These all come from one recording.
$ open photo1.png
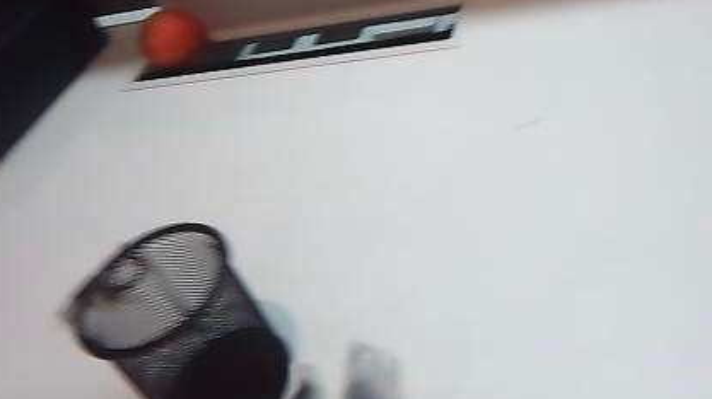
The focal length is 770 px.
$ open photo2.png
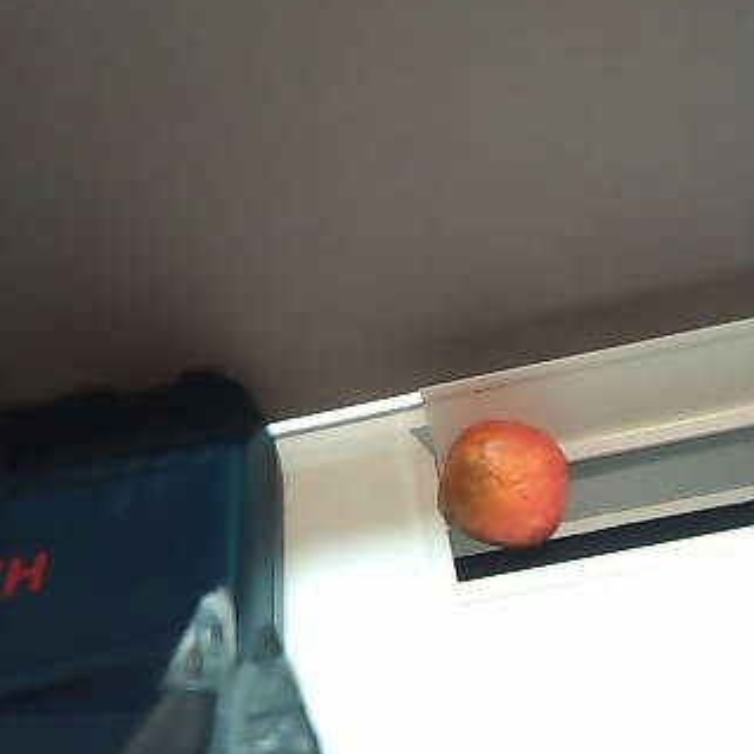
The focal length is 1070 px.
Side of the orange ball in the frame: right.
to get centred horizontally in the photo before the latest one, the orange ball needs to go right.
